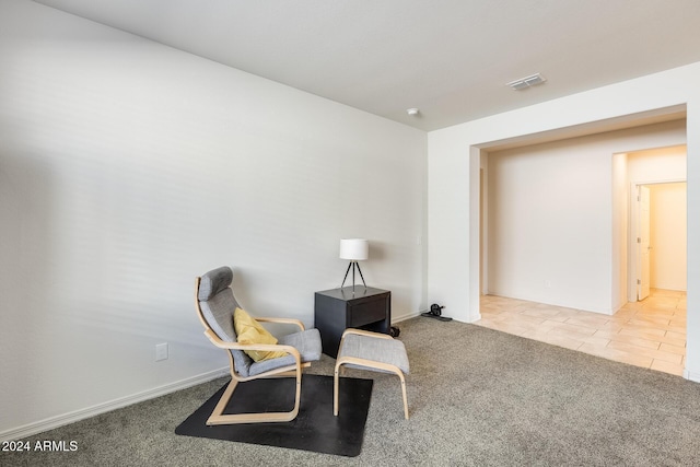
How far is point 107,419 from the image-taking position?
7.06ft

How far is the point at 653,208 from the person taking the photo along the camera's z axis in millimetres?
6543

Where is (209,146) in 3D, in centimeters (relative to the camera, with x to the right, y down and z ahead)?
(-117, -73, 270)

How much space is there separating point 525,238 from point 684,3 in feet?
13.1

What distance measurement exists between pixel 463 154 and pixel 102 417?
4.48 meters

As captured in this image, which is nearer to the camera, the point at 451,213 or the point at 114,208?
the point at 114,208

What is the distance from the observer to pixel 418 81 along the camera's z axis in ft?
10.1

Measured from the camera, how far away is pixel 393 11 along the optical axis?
2066mm

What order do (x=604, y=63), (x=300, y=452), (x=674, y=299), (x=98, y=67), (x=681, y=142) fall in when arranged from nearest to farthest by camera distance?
(x=300, y=452), (x=98, y=67), (x=604, y=63), (x=681, y=142), (x=674, y=299)

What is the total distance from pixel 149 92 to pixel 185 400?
7.55ft

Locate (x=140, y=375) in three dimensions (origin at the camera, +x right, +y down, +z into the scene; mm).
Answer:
(-1541, 1046, 2381)

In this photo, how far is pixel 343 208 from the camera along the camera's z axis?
370 cm

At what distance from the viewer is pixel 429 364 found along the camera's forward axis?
3010 millimetres

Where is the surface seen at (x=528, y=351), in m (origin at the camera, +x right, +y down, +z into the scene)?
(1.83, 1.21, 3.30)

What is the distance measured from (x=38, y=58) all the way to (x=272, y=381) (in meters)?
2.76

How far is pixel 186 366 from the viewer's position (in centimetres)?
260

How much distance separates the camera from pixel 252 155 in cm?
295

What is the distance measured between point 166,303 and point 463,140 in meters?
3.88

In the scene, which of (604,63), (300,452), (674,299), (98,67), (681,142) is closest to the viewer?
(300,452)

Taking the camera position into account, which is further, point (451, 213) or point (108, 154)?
point (451, 213)

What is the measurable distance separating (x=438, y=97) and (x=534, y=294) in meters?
3.85

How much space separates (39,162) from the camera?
2.03 m

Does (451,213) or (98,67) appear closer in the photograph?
(98,67)
